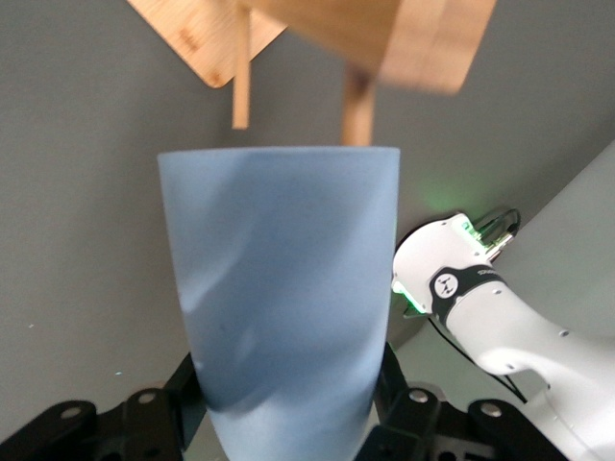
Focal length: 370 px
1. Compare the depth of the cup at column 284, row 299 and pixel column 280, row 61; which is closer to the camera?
cup at column 284, row 299
